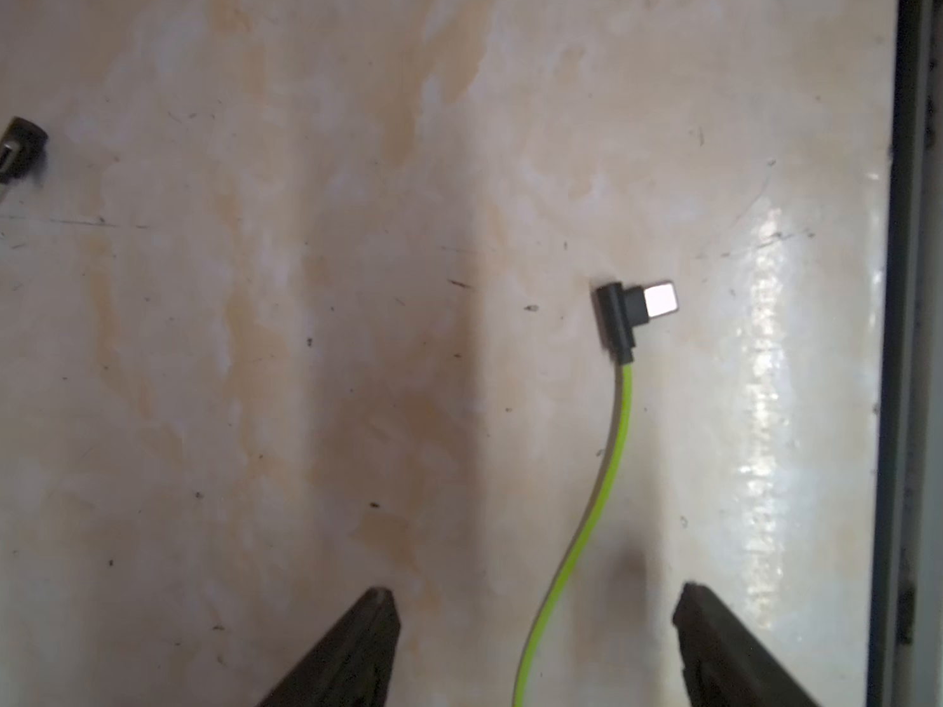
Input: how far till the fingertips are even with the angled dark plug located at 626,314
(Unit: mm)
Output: 44 millimeters
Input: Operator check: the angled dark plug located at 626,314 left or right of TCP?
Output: Right
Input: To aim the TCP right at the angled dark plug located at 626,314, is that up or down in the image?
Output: Up
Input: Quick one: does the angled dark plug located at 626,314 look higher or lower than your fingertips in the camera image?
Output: Higher
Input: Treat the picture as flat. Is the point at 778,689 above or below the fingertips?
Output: Below
